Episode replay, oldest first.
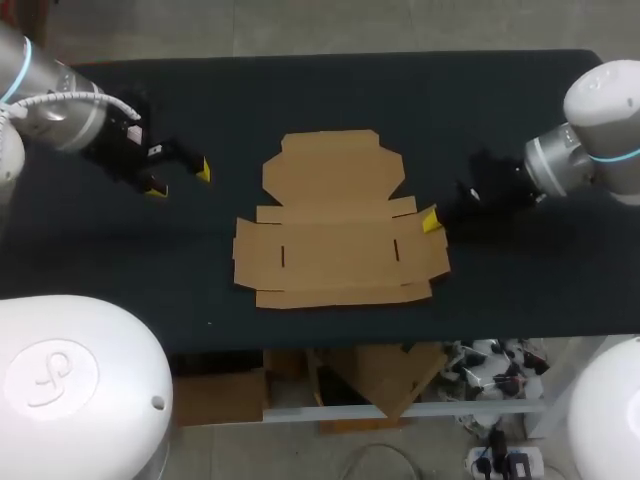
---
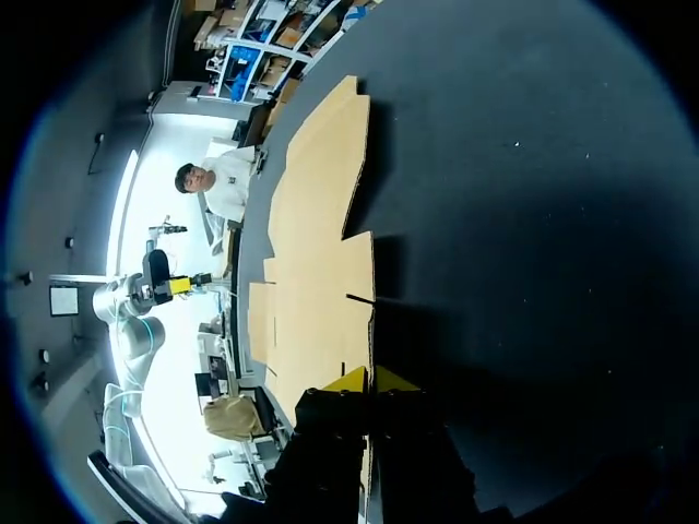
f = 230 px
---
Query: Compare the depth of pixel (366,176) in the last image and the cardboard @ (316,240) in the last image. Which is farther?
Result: The more distant is the cardboard @ (316,240) in the last image.
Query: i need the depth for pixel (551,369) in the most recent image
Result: The camera is 2.3 inches from pixel (551,369) in the most recent image.
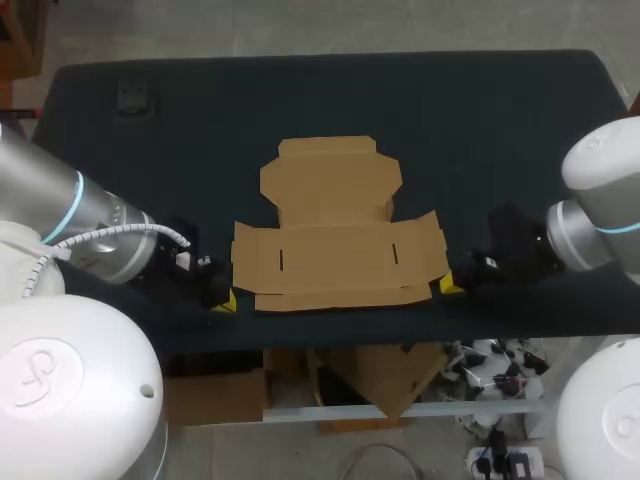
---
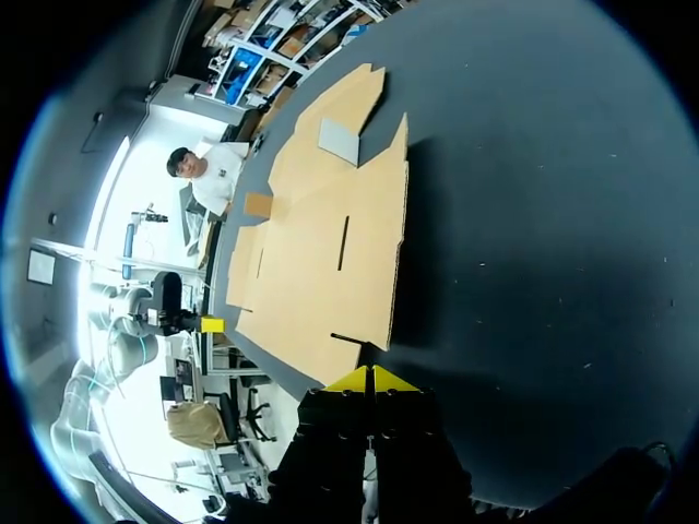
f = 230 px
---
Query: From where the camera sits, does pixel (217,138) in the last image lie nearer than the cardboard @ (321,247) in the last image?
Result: No.
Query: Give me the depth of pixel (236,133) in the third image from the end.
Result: Roughly 93.9 inches from the viewpoint.
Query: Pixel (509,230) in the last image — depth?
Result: The camera is 3.7 inches from pixel (509,230) in the last image.
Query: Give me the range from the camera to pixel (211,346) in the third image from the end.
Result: Around 99.5 inches.
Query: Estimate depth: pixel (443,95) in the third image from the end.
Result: 3.9 inches from the camera.
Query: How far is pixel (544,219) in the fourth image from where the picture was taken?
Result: It's about 3.2 inches away.
